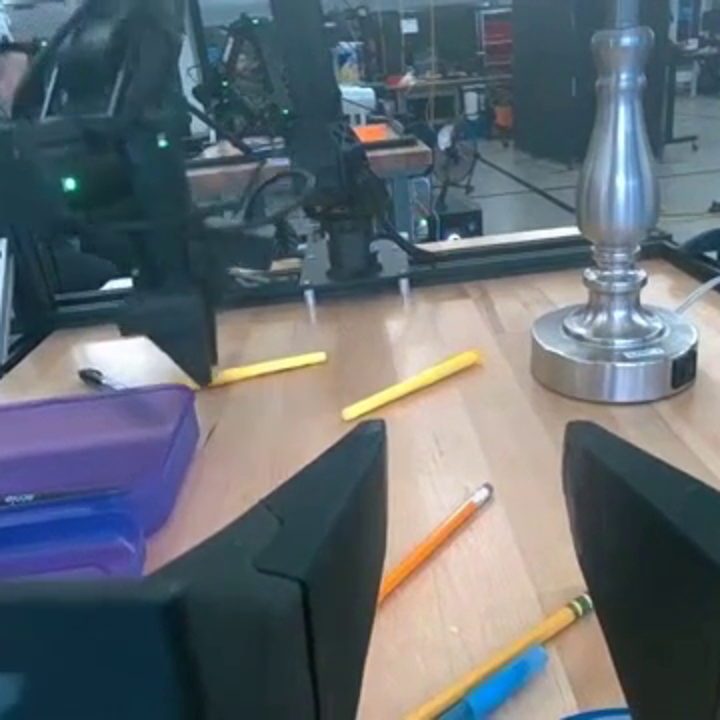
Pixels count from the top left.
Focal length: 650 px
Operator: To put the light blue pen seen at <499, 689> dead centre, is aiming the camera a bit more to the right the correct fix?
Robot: Yes.
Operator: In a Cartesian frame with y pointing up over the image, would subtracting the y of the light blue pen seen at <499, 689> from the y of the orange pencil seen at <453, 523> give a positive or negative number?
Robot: Positive.
